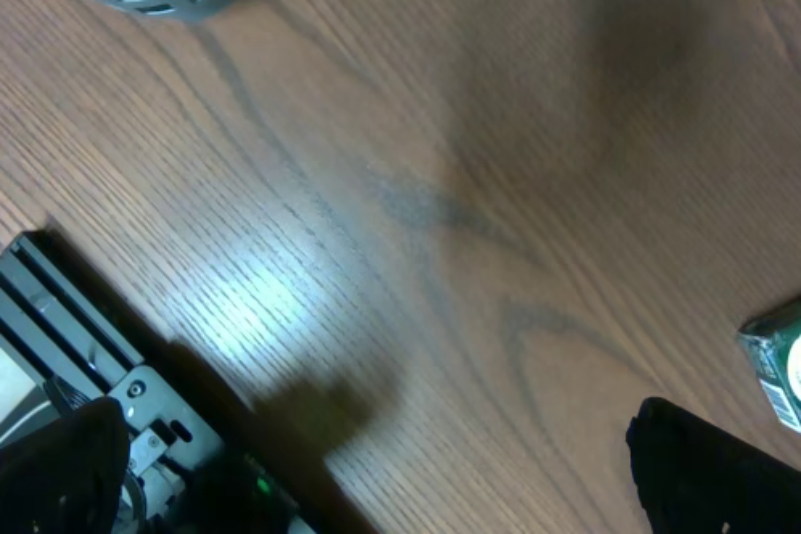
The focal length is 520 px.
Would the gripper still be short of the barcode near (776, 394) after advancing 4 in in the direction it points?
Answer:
yes
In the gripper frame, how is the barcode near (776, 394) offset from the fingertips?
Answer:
You'd move 9.1 in to the right, 5.4 in down and 6.3 in forward.
